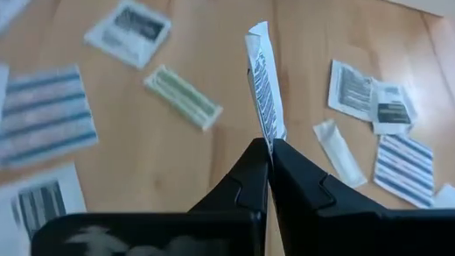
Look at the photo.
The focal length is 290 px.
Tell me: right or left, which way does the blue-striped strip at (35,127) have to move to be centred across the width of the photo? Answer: right
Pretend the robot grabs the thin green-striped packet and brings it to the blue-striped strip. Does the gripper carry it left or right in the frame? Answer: left
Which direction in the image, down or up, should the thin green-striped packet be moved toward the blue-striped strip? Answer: down
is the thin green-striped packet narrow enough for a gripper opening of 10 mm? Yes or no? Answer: No.
